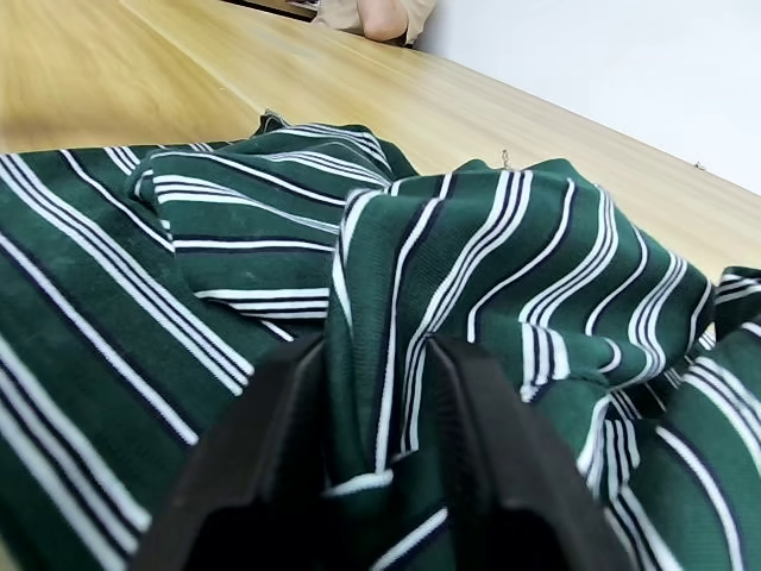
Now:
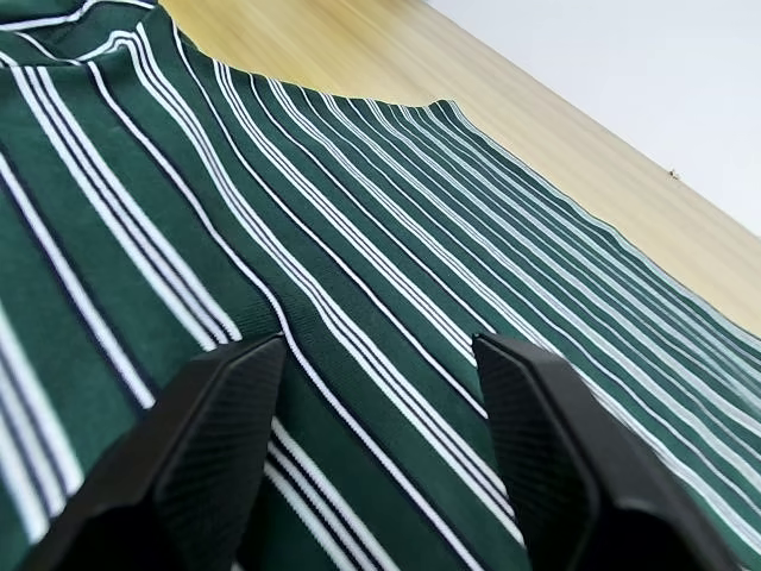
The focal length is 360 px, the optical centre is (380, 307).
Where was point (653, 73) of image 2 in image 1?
[654, 83]
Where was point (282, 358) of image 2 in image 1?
on the gripper
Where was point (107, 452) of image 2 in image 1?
on the gripper
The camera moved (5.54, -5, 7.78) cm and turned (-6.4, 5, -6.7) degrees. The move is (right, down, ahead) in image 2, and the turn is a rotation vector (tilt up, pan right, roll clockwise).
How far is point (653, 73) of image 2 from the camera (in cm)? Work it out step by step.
Same point in image 1: (654, 83)
Lens distortion: small
Corrected for the turn = (654, 83) rotated by (6.4, -5, 6.7) degrees = (651, 73)
Parallax in x = 651 - 653 = -2 px, too small to triangulate
Depth: about 55.9 cm
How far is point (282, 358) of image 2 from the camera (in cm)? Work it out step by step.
Same point in image 1: it moves with the camera, so can't triangulate
Depth: about 9.6 cm
